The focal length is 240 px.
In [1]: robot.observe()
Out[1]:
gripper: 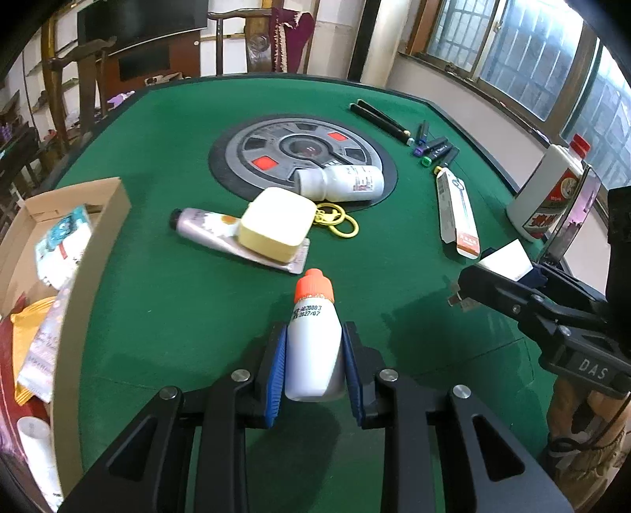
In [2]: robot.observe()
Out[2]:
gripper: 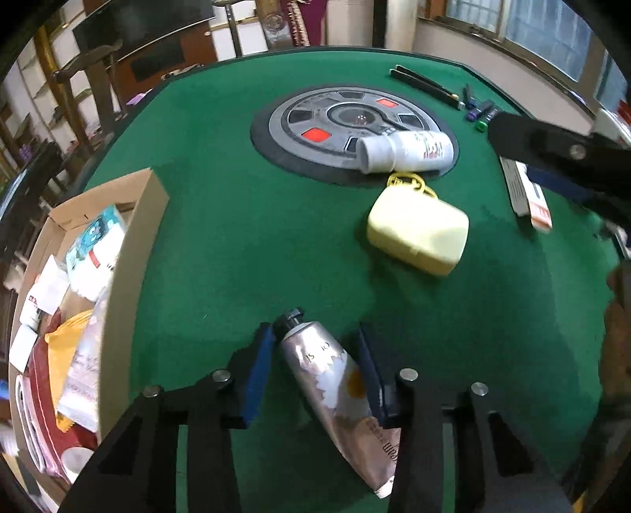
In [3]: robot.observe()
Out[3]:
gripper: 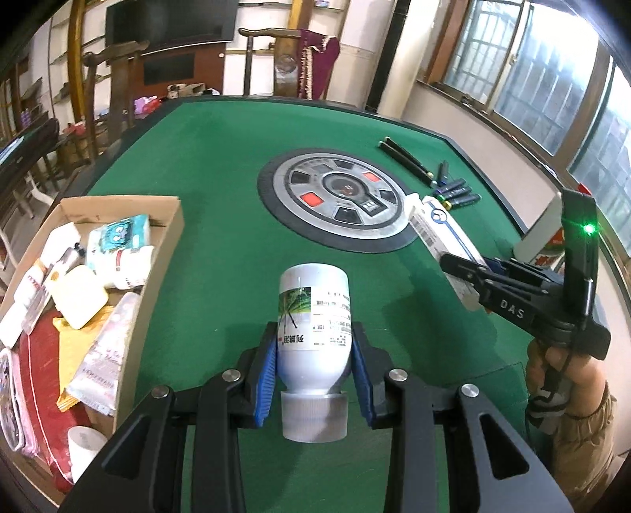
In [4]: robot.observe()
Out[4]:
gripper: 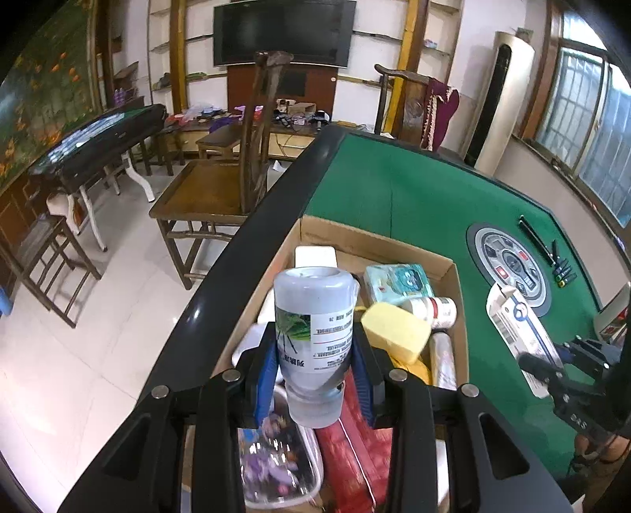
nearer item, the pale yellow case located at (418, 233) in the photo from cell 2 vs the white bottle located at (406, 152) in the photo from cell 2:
The pale yellow case.
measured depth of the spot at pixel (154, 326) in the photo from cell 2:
13.3 cm.
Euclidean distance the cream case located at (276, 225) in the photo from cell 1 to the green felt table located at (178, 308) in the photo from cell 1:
9.0 cm.
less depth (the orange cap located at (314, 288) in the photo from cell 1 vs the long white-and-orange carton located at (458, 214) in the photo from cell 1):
The orange cap.
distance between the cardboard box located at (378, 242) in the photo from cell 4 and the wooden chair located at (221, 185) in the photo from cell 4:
81.1 cm.
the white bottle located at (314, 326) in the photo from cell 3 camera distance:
9.6 cm.
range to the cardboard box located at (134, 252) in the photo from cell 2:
13.5 cm.
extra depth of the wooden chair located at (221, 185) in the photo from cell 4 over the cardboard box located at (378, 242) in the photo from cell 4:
60.3 cm.
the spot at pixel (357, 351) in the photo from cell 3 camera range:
9.6 cm.
